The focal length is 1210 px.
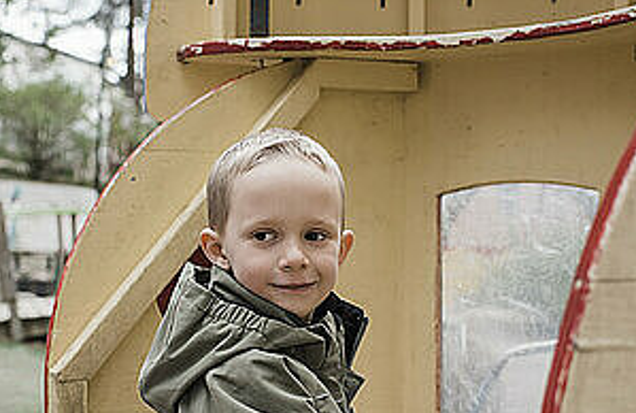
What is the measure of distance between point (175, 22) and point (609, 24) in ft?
4.69

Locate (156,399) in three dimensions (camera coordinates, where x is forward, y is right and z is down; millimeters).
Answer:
(2015, -271, 322)

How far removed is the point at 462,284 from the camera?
365 cm

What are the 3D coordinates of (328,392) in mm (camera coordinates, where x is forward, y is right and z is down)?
(2012, 18, 310)

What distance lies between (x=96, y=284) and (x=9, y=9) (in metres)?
18.2

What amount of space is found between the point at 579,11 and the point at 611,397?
224 centimetres

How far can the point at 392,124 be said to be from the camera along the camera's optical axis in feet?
12.0

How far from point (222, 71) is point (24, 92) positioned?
19.3 m

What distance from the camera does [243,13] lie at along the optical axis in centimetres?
373

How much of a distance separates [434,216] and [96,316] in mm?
1085

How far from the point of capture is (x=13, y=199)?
782 inches

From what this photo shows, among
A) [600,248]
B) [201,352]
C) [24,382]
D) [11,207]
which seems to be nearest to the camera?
[600,248]

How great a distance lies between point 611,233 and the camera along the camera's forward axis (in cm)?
150

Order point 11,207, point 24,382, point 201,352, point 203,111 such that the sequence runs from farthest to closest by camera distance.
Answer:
point 11,207 → point 24,382 → point 203,111 → point 201,352

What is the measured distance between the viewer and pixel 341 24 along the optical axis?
12.4ft

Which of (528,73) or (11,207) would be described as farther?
(11,207)

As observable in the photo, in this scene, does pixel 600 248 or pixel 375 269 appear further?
pixel 375 269

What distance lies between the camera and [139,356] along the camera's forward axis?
3131 mm

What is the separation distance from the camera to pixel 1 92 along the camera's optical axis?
870 inches

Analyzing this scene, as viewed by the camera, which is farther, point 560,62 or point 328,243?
point 560,62

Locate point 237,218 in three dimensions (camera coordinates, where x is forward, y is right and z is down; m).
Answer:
(2.08, -0.14, 0.02)

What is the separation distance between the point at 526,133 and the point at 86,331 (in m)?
1.33

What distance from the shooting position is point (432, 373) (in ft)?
12.2
